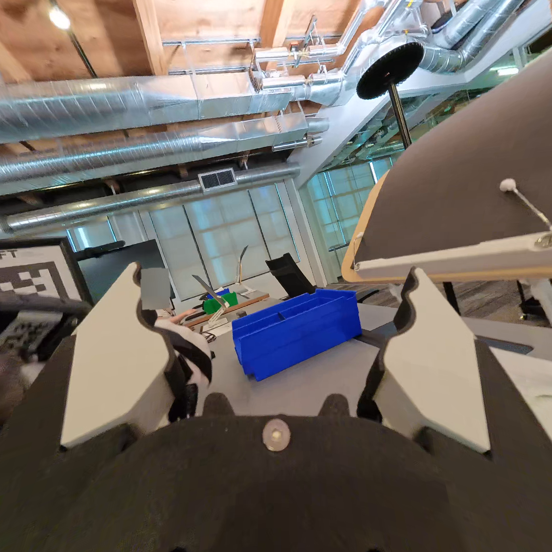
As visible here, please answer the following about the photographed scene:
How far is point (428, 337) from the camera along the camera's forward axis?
0.078 metres

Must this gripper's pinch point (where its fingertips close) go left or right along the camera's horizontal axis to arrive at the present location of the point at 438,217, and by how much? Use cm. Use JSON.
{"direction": "right", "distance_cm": 19.1}

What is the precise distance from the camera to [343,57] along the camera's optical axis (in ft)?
9.614

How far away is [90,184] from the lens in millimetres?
4038

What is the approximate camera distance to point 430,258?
23.3cm

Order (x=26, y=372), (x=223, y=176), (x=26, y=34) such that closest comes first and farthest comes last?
1. (x=26, y=372)
2. (x=26, y=34)
3. (x=223, y=176)

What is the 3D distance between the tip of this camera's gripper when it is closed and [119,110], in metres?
3.095

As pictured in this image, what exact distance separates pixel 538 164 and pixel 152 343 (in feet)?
1.074

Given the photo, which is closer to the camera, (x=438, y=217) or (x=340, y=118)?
(x=438, y=217)

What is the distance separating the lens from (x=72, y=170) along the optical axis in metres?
2.753

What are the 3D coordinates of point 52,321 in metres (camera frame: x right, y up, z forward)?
(-0.167, -0.034, 0.174)

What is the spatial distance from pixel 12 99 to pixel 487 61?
496.8 centimetres

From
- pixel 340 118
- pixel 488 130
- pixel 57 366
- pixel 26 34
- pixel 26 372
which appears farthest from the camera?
pixel 340 118

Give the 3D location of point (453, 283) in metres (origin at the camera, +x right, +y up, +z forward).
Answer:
(2.214, -0.091, 2.884)

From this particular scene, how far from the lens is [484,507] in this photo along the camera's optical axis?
0.043 m

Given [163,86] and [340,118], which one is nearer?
[163,86]

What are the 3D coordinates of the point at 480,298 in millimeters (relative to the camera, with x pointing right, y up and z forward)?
(1986, -216, 2246)

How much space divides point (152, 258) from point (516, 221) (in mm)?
3970

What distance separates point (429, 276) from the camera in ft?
0.824

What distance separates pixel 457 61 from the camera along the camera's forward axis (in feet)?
8.559

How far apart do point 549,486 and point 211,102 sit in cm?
329.1

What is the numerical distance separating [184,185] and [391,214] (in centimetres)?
477.6

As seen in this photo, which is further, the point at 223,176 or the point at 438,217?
the point at 223,176

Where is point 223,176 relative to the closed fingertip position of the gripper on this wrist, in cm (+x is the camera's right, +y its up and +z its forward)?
(-102.3, 193.2, 436.2)

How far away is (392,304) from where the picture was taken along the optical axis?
113.32 inches

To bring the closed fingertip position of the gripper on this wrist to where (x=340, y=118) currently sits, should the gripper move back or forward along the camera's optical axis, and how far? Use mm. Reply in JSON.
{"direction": "forward", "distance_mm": 3401}

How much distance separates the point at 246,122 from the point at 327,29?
1429mm
